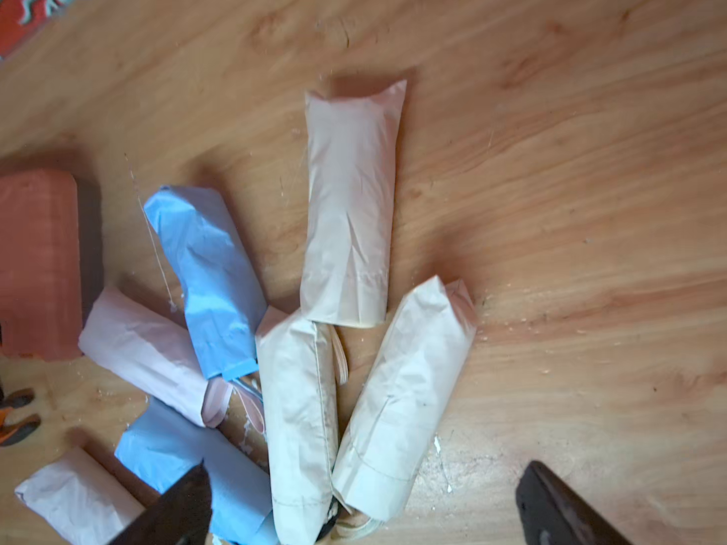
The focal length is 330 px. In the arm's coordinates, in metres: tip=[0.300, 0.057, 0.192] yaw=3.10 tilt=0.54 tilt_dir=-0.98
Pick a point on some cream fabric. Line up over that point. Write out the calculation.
Cream fabric: pixel (350, 125)
Where the gripper would land: (437, 369)
Gap right in the picture ≈ -0.065 m
Gap up in the picture ≈ 0.155 m
Picture right, in the arm's axes = (cos(yaw), sin(yaw)) = (cos(3.10), sin(3.10)) = (-0.999, 0.042)
Picture up, in the arm's axes = (-sin(yaw), cos(yaw)) = (-0.042, -0.999)
Move = gap right × picture right + gap up × picture up = -0.065 × (-0.999, 0.042) + 0.155 × (-0.042, -0.999) = (0.058, -0.158) m
Target = tip + move = (0.300, 0.057) + (0.058, -0.158) = (0.358, -0.101) m
Length of the move = √(0.058² + (-0.158)²) = 0.168 m
Lined up before moving (within 0.02 m)? 0.168 ≥ 0.02, so no
